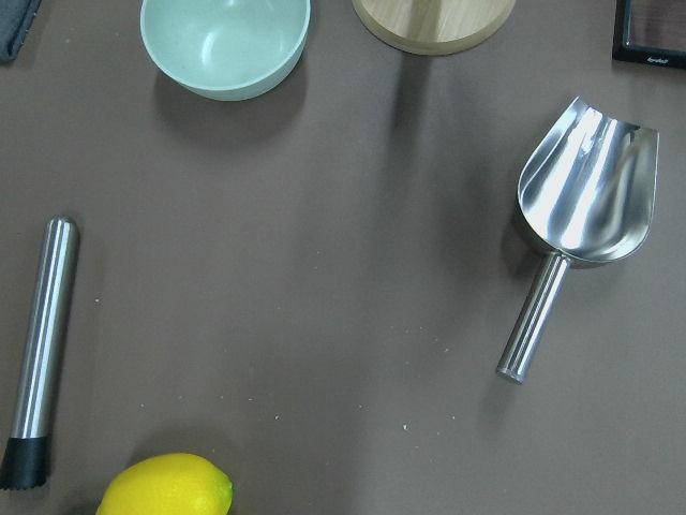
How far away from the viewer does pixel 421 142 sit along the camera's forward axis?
1.363 ft

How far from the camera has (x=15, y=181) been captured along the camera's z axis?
0.429 m

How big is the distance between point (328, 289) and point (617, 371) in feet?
0.745

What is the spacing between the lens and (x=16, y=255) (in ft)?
1.362

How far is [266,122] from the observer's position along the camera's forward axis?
0.426 metres

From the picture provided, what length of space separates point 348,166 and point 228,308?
0.152 m

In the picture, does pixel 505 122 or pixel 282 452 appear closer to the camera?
pixel 282 452

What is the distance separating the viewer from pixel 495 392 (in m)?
0.373

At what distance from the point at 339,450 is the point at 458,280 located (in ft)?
0.519

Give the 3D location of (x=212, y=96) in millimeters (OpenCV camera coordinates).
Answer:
(-104, -127, 394)

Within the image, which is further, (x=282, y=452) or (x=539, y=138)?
(x=539, y=138)

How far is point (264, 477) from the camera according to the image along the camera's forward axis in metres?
0.371

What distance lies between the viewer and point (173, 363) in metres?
0.391

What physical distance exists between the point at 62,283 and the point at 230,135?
0.181 meters

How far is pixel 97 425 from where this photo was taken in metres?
0.385

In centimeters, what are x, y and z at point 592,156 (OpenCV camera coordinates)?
(19.3, -7.8, 38.6)

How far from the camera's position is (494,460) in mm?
364

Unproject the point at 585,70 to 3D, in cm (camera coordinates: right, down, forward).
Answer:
(20.5, -15.7, 41.9)

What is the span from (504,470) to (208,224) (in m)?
0.298

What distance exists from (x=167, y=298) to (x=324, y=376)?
141 millimetres

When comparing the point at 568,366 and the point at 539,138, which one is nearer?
the point at 568,366
